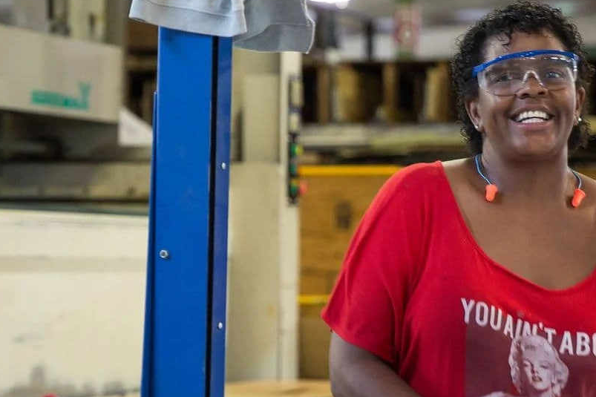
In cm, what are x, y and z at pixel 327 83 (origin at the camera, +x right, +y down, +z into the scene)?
(16, -62, 813)

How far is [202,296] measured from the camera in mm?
2177

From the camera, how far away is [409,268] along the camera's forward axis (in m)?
2.43

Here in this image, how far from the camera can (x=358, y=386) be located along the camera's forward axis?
2.40m

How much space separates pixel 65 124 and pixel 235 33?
11.1 ft

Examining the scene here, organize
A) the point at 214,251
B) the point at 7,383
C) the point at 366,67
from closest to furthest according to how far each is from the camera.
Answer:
1. the point at 214,251
2. the point at 7,383
3. the point at 366,67

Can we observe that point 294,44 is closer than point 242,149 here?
Yes

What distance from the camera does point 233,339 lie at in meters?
5.39

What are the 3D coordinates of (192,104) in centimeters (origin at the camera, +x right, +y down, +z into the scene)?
(-15, -14, 220)

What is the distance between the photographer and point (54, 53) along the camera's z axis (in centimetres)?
503

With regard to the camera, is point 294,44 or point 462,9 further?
point 462,9

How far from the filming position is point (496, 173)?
101 inches

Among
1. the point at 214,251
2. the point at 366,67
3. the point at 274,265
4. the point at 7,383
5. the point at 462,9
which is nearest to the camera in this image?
the point at 214,251

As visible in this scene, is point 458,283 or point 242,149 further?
point 242,149

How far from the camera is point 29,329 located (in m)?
4.49

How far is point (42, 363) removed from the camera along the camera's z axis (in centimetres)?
456

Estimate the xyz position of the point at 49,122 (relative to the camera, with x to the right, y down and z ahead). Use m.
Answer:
(-0.90, -0.28, 5.51)

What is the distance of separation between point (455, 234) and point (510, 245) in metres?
0.11

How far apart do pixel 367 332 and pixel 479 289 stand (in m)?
0.19

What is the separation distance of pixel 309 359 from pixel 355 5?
546 inches

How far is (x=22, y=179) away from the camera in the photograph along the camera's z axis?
549cm

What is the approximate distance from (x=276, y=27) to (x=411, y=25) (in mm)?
7170

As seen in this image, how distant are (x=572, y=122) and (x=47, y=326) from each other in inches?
95.6
